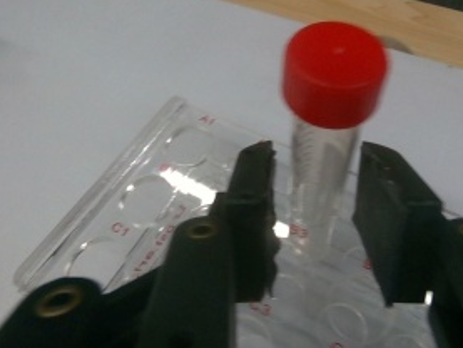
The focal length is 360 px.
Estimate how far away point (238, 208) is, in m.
0.075
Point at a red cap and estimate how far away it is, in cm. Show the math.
Position in the image: (336, 57)
Edge pixels: (323, 125), (343, 24)
Span in the image = √((343 − 323)² + (125 − 24)²) = 103 px
Actual span ≈ 2.1 cm
Distance = focal length × actual span / span in the image = 360 × 2.1 / 103 = 7.3 cm
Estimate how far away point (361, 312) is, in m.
0.157
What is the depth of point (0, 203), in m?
0.195
